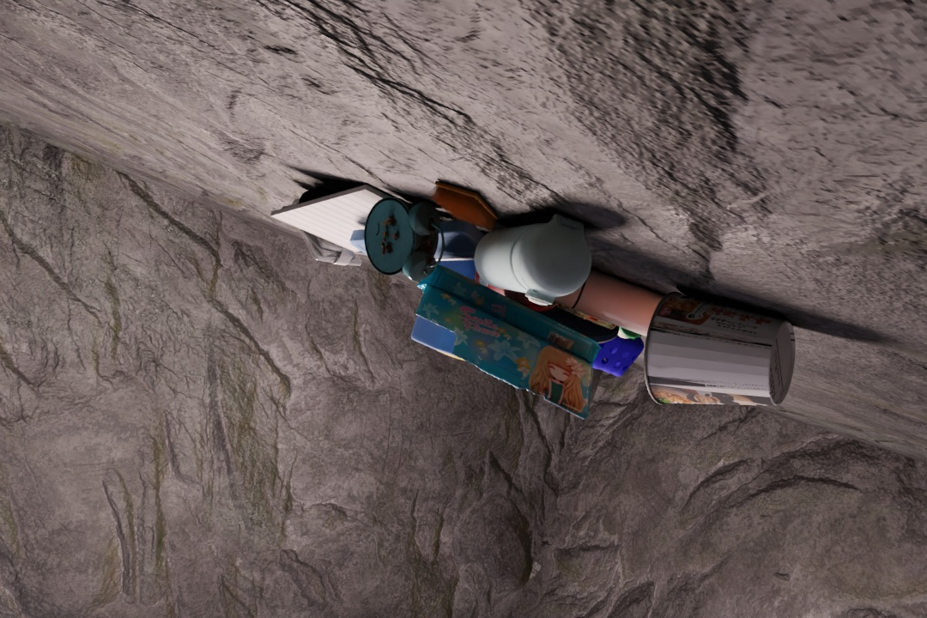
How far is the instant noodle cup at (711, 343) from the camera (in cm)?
81.9
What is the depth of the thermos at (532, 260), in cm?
75.2
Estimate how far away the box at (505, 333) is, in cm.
92.6
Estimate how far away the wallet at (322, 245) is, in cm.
117.1
